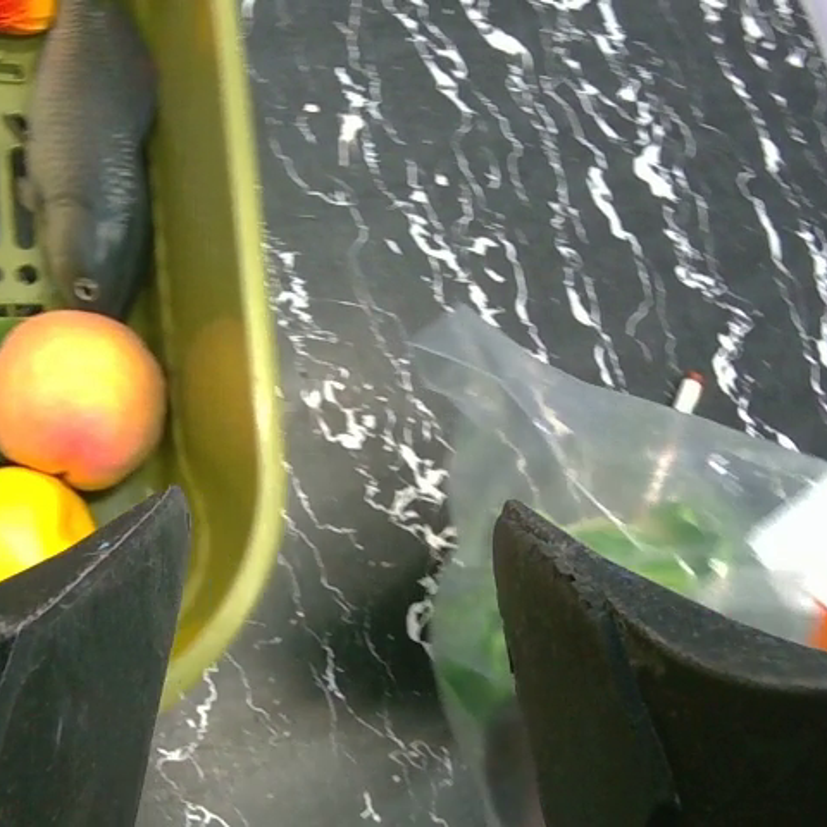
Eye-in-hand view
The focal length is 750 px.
The approach depth from the fingertips to the grey fish seen at (93, 93) is about 9.3 inches.
I need to move sideways to line up with the grey fish seen at (93, 93), and the move is 4.4 inches left.
